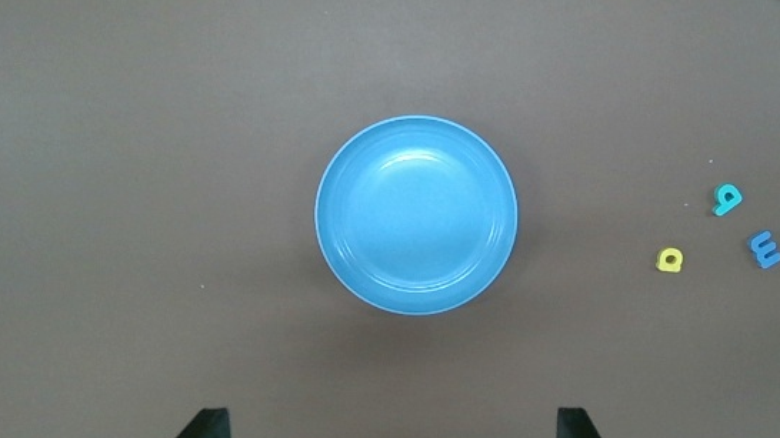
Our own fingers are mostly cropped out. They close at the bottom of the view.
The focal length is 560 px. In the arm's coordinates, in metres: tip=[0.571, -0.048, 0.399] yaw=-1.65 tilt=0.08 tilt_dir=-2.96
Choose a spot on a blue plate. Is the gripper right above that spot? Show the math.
Blue plate: at (417, 204)
Going straight down, the gripper lands at: (411, 208)
Offset right in the image ≈ 0.007 m
Offset up in the image ≈ 0.004 m
Image right, in the arm's axes = (cos(yaw), sin(yaw)) = (cos(-1.65), sin(-1.65)) = (-0.079, -0.997)
Image up, in the arm's axes = (-sin(yaw), cos(yaw)) = (0.997, -0.079)
Move = offset right · image right + offset up · image up = 0.007 · (-0.079, -0.997) + 0.004 · (0.997, -0.079) = (0.003, -0.007) m
Target = tip + move = (0.571, -0.048) + (0.003, -0.007) = (0.574, -0.055) m
Distance to move = √(0.003² + (-0.007)²) = 0.008 m
Lined up (within 0.02 m)? 0.008 < 0.02, so yes
